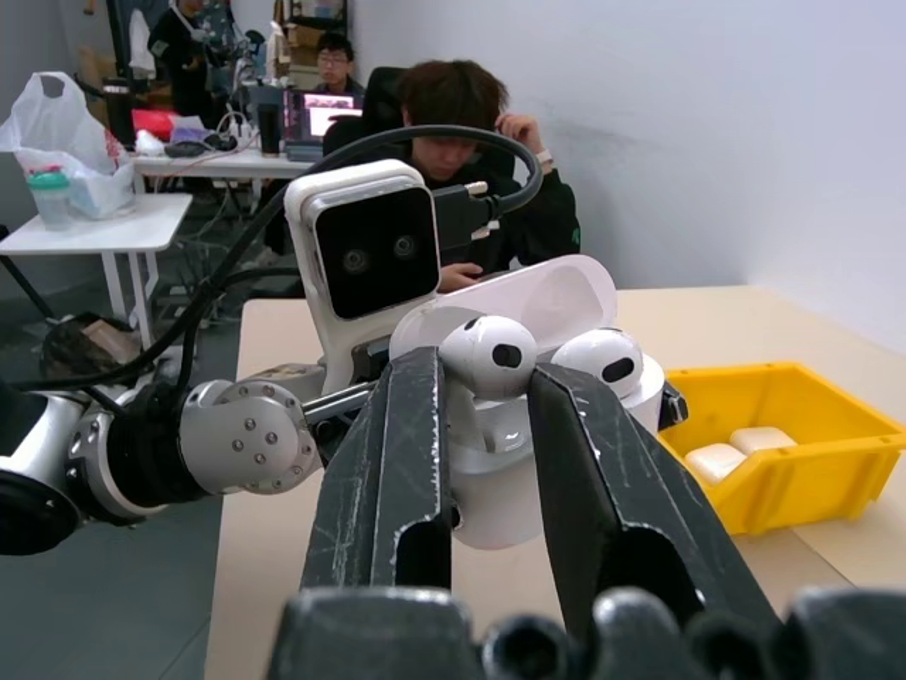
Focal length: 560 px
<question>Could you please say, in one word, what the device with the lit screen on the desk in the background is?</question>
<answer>Laptop</answer>
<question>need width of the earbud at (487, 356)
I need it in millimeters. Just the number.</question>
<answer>16</answer>
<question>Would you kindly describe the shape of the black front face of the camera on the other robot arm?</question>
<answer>It is a square with rounded corners.</answer>
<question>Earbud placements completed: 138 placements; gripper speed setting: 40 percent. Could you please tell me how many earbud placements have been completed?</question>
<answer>138 placements have been completed.</answer>
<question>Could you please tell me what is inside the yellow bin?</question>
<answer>Two small white rounded objects</answer>
